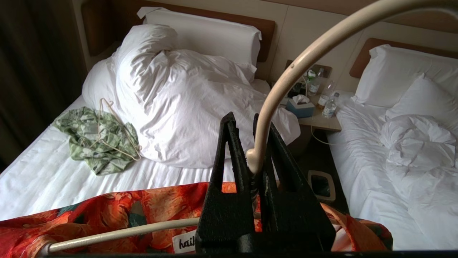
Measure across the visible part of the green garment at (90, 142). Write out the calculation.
True span ≈ 25.1 cm
Edges: (70, 154), (122, 125)
Apparent span = sqrt((122 - 70)^2 + (154 - 125)^2) = 60 px
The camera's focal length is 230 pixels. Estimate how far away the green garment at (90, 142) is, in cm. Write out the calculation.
Distance from the camera = focal length * true span / apparent span = 230 * 25.1 / 60 = 96.2 cm
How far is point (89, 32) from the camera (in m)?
1.357
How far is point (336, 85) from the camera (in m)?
1.821
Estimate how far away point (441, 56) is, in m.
1.585
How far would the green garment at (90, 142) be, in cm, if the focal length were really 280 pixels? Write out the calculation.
Distance from the camera = focal length * true span / apparent span = 280 * 25.1 / 60 = 117.1 cm
